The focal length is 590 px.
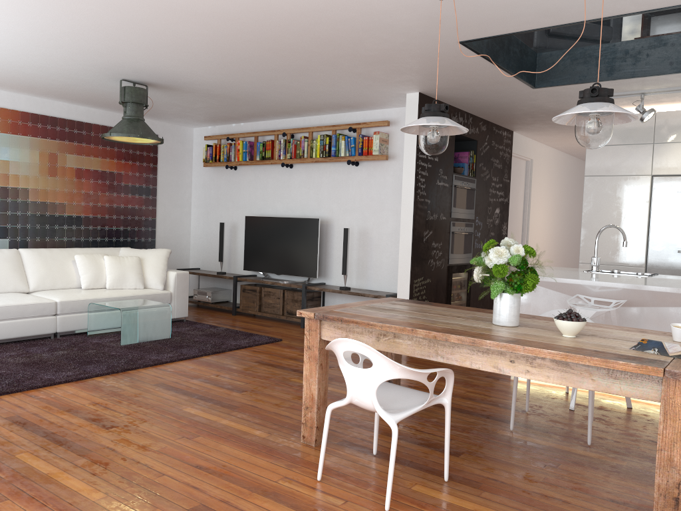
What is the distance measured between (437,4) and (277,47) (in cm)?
142

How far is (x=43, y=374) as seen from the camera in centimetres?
432

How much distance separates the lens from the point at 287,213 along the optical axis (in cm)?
742

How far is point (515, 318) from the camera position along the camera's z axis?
2.94 m

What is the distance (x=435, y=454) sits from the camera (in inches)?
124

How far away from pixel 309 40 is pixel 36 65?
269 cm

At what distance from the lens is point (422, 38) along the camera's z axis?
4.05 m

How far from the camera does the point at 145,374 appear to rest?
14.9 feet

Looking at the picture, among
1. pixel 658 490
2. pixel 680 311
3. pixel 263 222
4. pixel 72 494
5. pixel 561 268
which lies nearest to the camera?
pixel 658 490

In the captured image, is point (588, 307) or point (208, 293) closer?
point (588, 307)

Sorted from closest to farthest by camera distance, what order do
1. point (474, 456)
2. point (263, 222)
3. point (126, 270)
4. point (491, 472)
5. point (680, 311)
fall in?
point (491, 472)
point (474, 456)
point (680, 311)
point (126, 270)
point (263, 222)

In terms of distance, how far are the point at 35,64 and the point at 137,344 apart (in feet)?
8.69

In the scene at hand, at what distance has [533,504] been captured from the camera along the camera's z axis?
2623mm

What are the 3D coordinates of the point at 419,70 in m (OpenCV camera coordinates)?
(0.65, -1.53, 4.87)

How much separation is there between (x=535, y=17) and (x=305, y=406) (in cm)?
267

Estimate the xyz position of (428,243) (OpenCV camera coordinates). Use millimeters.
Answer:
(895, -118, 5987)

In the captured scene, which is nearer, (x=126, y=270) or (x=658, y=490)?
(x=658, y=490)

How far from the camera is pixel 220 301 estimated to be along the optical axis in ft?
25.9

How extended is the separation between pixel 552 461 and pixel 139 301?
4.27 metres

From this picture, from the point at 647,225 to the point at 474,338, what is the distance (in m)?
4.14

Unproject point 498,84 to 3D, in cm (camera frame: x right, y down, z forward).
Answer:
(140, -152, 524)

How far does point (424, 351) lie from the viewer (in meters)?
2.79

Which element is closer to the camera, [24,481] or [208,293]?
[24,481]
